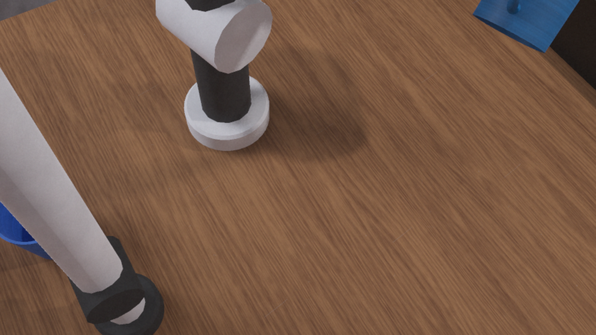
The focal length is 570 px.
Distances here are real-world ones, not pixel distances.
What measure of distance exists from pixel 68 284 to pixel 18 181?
14.41 inches

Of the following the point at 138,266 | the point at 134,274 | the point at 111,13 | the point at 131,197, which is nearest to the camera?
the point at 134,274

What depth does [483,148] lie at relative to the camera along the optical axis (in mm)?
775

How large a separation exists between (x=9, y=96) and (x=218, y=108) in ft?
1.371

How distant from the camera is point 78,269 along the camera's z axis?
18.27 inches

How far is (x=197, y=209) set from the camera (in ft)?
2.358

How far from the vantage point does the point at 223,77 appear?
0.662 m

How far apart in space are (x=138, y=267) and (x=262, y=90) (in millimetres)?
281

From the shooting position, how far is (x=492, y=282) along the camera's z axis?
681mm

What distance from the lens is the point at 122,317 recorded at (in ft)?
1.932

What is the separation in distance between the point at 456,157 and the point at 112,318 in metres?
0.477

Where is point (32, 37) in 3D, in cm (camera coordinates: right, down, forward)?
(-39.8, -19.5, 85.2)

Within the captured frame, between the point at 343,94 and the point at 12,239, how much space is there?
0.463m

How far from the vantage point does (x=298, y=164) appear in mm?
755

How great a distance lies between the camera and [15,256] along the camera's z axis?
26.84 inches

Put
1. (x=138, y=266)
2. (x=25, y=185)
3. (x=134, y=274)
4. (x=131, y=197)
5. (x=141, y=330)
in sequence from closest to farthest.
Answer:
(x=25, y=185) → (x=134, y=274) → (x=141, y=330) → (x=138, y=266) → (x=131, y=197)

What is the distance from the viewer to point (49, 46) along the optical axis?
84.5cm

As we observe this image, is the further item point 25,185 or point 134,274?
point 134,274

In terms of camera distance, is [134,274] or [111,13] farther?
[111,13]

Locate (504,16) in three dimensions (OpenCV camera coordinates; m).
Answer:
(0.199, -0.146, 0.549)

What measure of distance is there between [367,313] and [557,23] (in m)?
0.369

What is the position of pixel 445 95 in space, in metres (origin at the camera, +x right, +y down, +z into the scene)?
(0.212, -0.104, 0.819)
